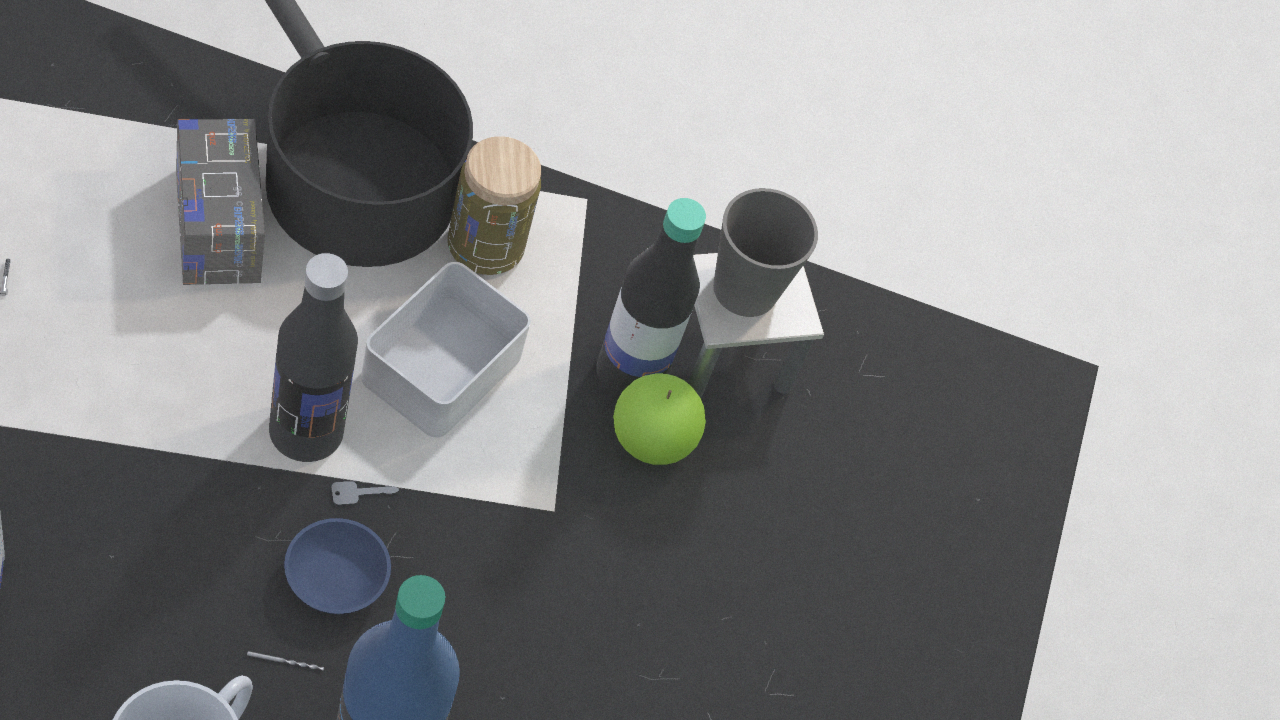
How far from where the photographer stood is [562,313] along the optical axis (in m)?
1.945

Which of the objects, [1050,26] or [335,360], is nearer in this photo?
[335,360]

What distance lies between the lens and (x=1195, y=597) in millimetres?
2860

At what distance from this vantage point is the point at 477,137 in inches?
119.22

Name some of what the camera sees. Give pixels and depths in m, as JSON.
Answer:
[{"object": "bowl", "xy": [337, 566], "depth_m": 1.778}]

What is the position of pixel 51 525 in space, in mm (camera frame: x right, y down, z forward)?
(-452, 127, 1755)

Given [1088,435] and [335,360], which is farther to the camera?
[1088,435]

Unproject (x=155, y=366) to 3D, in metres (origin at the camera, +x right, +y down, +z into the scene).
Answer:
(-0.391, 0.005, 1.844)

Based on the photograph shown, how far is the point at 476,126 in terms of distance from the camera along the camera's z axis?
303.7 cm

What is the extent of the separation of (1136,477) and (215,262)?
147.5cm

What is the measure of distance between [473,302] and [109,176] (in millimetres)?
328

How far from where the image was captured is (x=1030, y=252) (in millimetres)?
3101

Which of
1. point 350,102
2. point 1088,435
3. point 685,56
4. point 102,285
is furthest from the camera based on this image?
point 685,56

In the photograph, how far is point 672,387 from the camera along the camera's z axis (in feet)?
6.059

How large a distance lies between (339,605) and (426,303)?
0.280 m

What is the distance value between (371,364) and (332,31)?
133.0cm

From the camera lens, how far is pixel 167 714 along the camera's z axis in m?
1.641

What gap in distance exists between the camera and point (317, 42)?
6.326 feet
